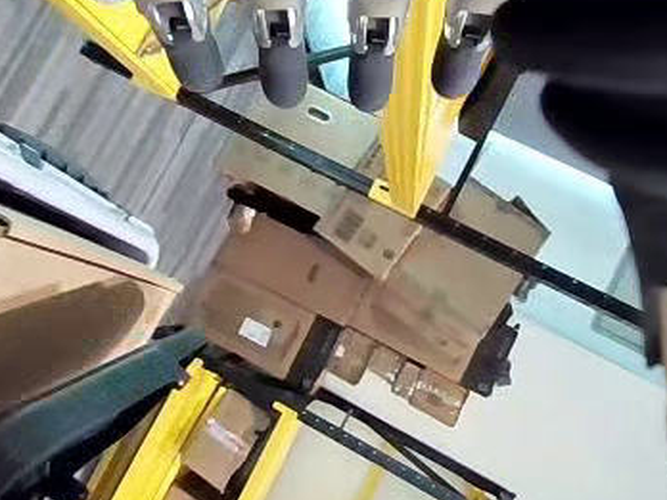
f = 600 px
Estimate how far from the lens the spot at pixel (652, 250) is.
A. 7.8 centimeters
B. 4.8 centimeters
A
Tell me how far it is between the spot at pixel (184, 186) and the spot at pixel (652, 250).
A. 890.1 centimeters
B. 522.7 centimeters
C. 307.0 centimeters
D. 180.3 centimeters
D
Can you tell how far the spot at pixel (186, 31) is from the camera?
A. 31.7 centimeters
B. 6.7 centimeters
C. 3.0 centimeters
D. 14.5 centimeters
D
Depth of the spot at pixel (184, 186) minus depth of the spot at pixel (416, 83)?
A. 84.8 centimeters
B. 138.5 centimeters
B
What's the camera's distance to the spot at pixel (150, 173)?
A. 670.6 centimeters
B. 159.0 centimeters
C. 1377.3 centimeters
D. 326.5 centimeters
B
closer to camera: the spot at pixel (39, 462) or the spot at pixel (112, 98)?
A. the spot at pixel (112, 98)
B. the spot at pixel (39, 462)
B
Quick check: how far is the spot at pixel (416, 83) from the spot at pixel (39, 462)?
A. 58.5 centimeters
B. 36.6 centimeters
B
